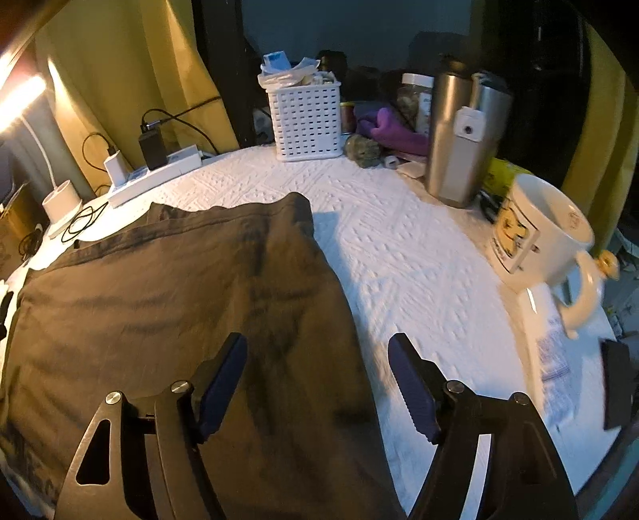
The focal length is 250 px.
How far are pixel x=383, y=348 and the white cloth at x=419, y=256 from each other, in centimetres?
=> 9.3 cm
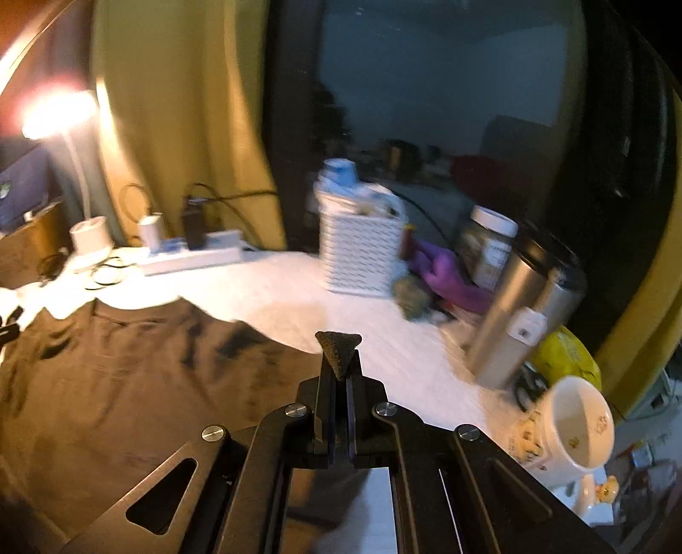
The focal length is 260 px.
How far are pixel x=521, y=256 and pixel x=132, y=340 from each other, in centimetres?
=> 40.8 cm
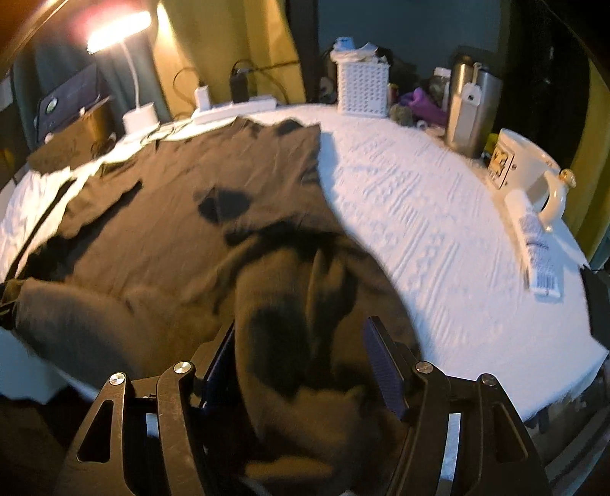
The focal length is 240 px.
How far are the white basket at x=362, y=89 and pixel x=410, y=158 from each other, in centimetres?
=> 20.1 cm
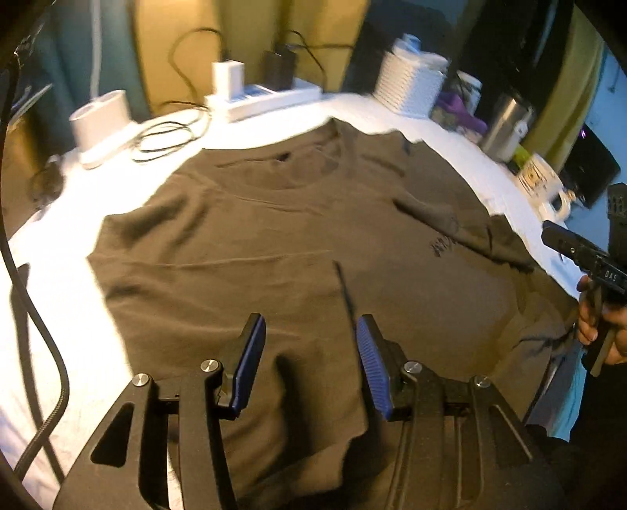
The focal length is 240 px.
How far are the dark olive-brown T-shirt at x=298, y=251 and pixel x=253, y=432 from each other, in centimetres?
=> 13.0 cm
